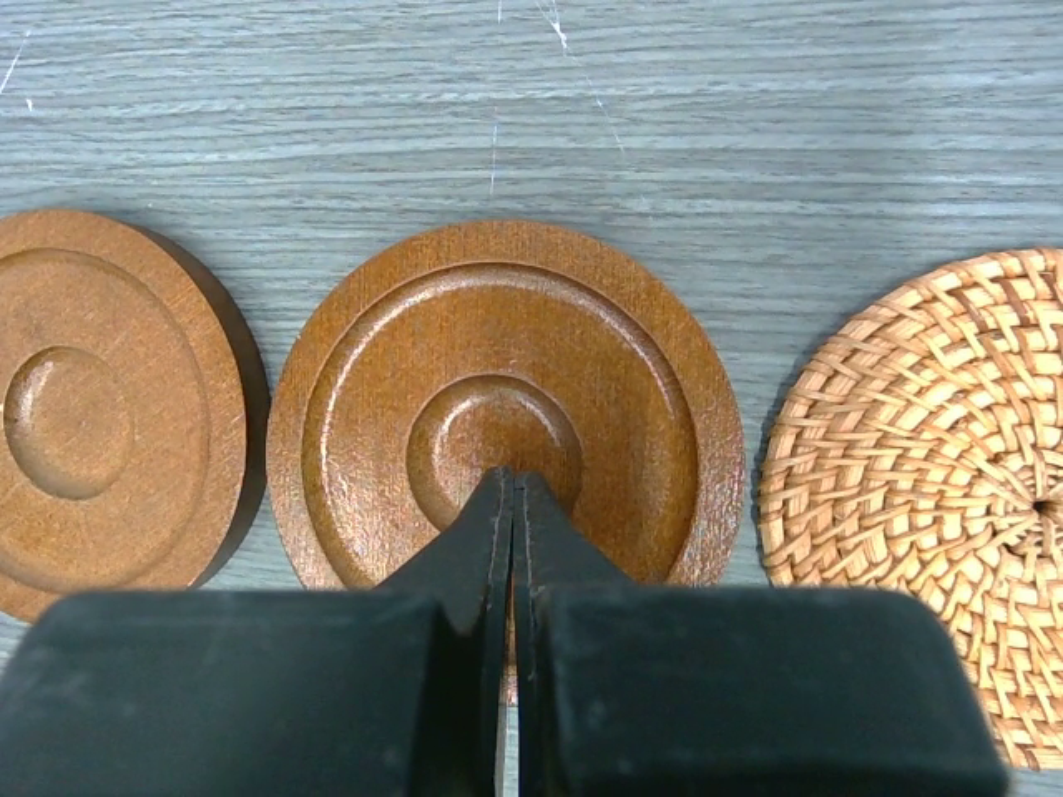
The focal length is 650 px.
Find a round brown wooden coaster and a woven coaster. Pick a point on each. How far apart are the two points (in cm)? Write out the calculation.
Round brown wooden coaster: at (515, 344), depth: about 14.5 cm
Woven coaster: at (914, 469), depth: about 13.7 cm
Offset in the image plane: about 8.8 cm
Depth offset = 14.5 - 13.7 = 0.8 cm
Straight-line distance = sqrt(offset in the image plane^2 + depth offset^2) = sqrt(8.8^2 + 0.8^2) = 8.8 cm
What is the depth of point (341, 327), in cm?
14.4
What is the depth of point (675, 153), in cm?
14.5
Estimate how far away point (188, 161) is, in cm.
16.7
